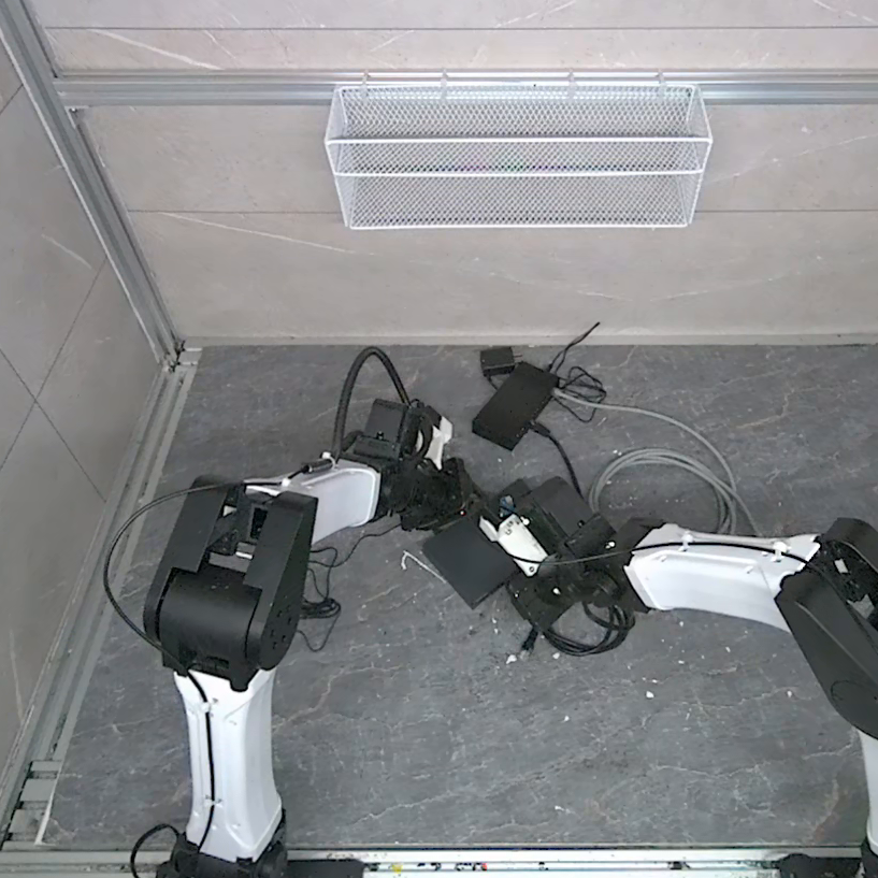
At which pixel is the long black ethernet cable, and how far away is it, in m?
(534, 423), 1.124 m
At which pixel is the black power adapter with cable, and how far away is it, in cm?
(497, 361), 120.0 cm
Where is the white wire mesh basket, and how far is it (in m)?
(390, 170), 0.959 m
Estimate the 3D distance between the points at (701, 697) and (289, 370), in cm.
75.4
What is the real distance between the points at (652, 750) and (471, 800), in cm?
20.0
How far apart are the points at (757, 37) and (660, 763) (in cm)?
82.3
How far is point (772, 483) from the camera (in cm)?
106.9
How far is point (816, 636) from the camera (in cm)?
51.7
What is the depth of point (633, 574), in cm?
68.6
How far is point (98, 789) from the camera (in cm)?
82.1
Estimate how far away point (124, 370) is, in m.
1.179
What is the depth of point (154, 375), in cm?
125.9
